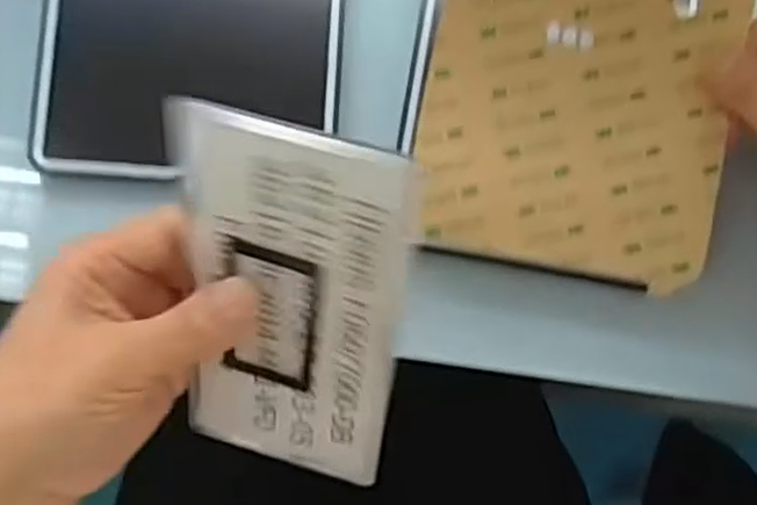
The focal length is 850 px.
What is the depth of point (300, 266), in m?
0.29
